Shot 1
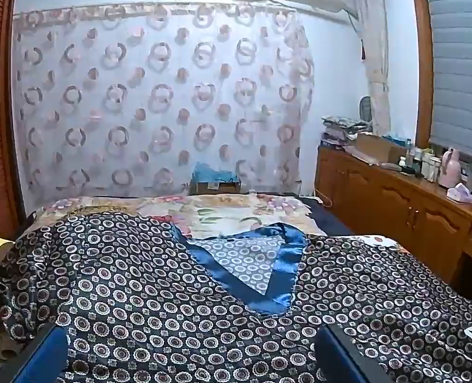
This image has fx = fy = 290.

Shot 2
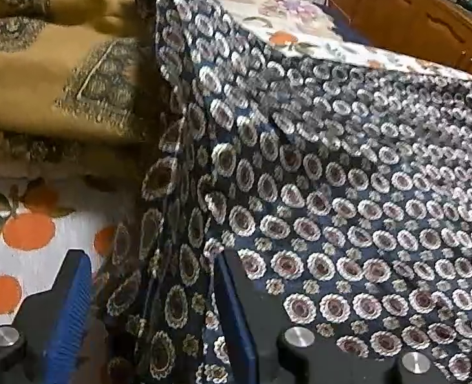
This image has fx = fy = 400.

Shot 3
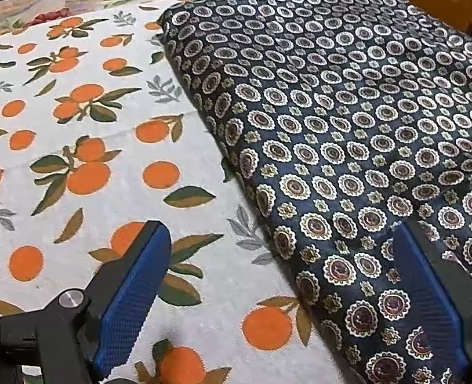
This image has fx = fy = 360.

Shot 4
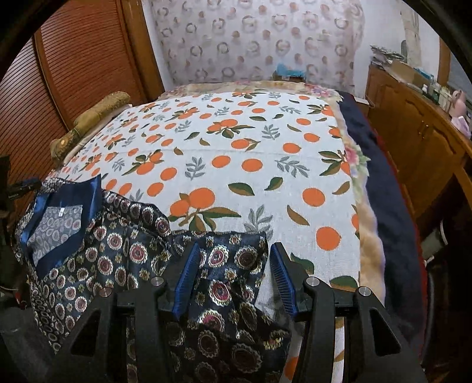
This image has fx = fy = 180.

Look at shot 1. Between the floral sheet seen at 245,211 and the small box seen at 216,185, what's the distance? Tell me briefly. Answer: Around 0.64 m, point to point.
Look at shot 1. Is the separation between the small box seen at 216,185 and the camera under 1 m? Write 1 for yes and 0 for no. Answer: 0
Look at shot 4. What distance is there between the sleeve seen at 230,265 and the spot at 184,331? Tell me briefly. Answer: About 0.05 m, straight-line.
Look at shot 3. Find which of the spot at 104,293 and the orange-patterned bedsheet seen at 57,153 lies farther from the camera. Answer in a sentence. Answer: The orange-patterned bedsheet seen at 57,153 is the more distant one.
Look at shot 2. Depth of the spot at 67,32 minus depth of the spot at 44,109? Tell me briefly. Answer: 0.06 m behind.
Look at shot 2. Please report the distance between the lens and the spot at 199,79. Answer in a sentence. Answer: I'd estimate 0.17 m.
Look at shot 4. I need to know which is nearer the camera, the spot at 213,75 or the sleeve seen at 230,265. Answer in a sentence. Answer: It looks like the sleeve seen at 230,265 is nearer.
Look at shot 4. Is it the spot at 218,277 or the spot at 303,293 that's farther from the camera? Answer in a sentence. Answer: I'd go with the spot at 218,277.
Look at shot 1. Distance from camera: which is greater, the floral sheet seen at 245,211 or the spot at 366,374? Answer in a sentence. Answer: The floral sheet seen at 245,211 is further.
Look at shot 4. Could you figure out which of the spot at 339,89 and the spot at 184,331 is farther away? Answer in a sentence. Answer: I think the spot at 339,89.
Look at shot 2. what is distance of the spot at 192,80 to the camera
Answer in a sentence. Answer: It's roughly 0.17 m from the lens.
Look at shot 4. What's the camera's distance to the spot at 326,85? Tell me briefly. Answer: Around 1.41 m.
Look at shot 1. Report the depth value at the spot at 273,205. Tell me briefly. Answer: Depth: 1.43 m.
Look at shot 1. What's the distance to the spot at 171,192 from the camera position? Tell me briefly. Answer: Depth: 2.07 m.
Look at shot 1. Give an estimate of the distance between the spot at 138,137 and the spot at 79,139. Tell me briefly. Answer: Estimated: 0.41 m.
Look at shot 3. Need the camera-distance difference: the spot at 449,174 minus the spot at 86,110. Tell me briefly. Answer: -0.05 m, approximately.
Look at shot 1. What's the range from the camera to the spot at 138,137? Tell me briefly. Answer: Somewhere near 1.92 m.
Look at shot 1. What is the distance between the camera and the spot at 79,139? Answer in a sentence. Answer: It's roughly 1.81 m from the lens.
